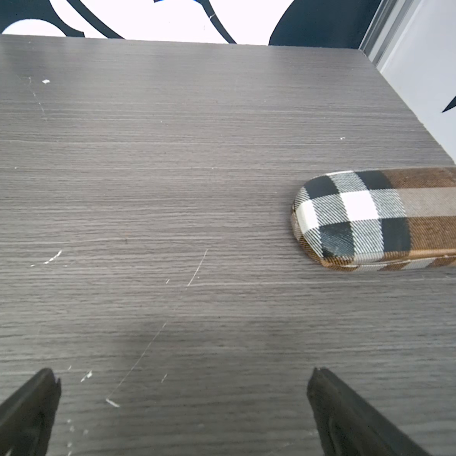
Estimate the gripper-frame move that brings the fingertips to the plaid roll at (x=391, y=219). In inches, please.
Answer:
Right by 4.4 in, then up by 1.1 in, then forward by 2.9 in.
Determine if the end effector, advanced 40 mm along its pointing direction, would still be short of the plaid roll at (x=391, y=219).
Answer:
Yes.
